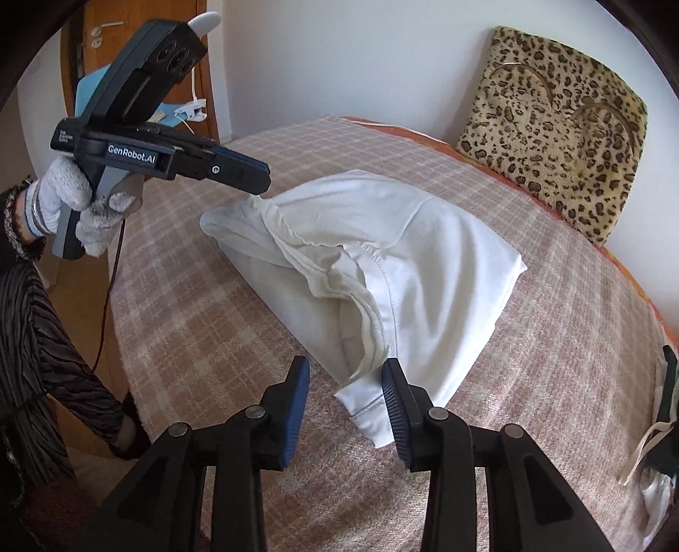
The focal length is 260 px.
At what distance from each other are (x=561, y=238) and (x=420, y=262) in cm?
28.8

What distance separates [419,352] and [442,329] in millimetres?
21

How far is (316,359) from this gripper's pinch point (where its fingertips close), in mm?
34

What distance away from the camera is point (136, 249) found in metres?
0.231

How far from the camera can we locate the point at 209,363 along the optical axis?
0.156 metres

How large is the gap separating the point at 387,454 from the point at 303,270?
4.84 inches

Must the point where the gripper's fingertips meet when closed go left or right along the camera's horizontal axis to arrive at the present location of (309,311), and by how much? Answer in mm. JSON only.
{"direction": "left", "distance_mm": 21}

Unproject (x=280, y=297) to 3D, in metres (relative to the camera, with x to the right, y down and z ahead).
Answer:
(-0.042, 0.002, 0.176)

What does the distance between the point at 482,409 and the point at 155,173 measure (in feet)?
0.788

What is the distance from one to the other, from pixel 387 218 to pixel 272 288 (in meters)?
0.111

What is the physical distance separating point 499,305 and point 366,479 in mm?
141

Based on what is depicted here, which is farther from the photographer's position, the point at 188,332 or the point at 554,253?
the point at 554,253

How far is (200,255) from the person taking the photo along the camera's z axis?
222 mm

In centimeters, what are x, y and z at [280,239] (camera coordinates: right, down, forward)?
(-4.3, -3.8, 17.5)

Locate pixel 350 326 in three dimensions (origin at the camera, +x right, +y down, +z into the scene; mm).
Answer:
(5, 18, 143)

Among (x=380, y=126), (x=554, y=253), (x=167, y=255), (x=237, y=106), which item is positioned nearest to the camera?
(x=167, y=255)

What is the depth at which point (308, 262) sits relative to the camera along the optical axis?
0.550ft

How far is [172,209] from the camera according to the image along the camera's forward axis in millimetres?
280

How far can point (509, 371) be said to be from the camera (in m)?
0.159

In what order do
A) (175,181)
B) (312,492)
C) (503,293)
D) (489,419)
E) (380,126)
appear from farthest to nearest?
(380,126)
(175,181)
(503,293)
(489,419)
(312,492)

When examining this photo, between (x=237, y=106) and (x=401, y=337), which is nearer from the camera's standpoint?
(x=401, y=337)

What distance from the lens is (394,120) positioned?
0.621m

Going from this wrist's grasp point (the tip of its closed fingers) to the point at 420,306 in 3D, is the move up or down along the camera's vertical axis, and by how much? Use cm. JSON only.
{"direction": "up", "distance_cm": 2.9}

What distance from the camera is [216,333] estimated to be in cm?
17.0

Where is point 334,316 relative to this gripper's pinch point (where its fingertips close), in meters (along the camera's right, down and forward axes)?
(-0.006, -0.024, 0.026)

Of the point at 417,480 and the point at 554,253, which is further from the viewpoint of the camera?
the point at 554,253

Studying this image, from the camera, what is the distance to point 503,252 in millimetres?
183
